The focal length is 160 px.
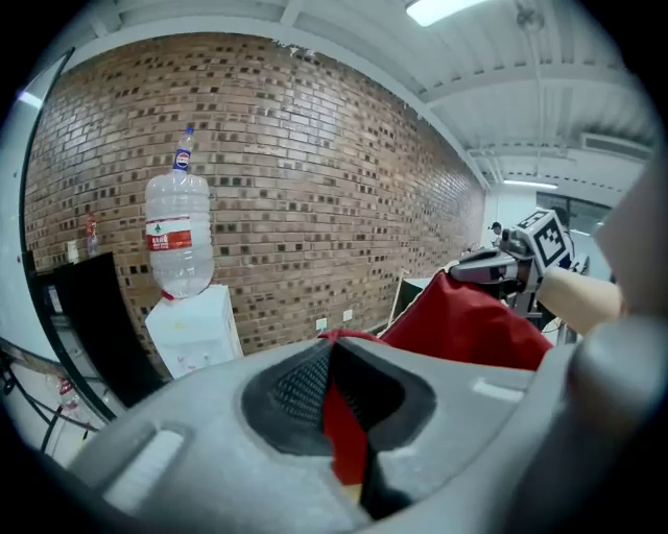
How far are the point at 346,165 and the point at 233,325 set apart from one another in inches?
47.10

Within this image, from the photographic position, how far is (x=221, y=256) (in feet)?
2.458

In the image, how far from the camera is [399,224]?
4.587 feet

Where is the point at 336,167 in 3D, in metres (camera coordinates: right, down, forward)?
(0.019, -0.627, 0.956)

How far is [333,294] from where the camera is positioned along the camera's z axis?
47.13 inches

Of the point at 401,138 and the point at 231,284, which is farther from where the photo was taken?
the point at 401,138

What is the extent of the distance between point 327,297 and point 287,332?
1.275ft

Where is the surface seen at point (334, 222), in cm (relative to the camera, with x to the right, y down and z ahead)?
(0.5, -26.7, 105.2)

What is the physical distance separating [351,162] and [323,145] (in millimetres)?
233

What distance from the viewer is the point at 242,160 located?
679mm

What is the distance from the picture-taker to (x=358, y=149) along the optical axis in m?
1.003

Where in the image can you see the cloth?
(470, 322)

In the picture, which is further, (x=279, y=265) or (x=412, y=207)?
(x=412, y=207)

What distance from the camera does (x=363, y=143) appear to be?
3.313 ft

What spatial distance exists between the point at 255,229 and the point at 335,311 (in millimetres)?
853

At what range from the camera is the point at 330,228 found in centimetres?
104.6

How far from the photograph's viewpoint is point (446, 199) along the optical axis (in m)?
1.821

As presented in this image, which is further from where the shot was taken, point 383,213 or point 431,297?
point 383,213
